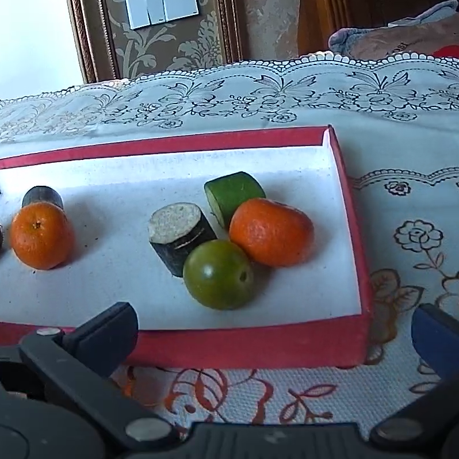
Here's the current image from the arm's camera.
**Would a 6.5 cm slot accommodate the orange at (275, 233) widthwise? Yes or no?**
Yes.

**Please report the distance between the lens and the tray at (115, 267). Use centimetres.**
25 cm or so.

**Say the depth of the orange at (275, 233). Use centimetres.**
That's 21 cm.

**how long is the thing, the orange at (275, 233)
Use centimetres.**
I'd put the orange at (275, 233) at 4 cm.

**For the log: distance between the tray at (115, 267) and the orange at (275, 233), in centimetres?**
Roughly 11 cm.

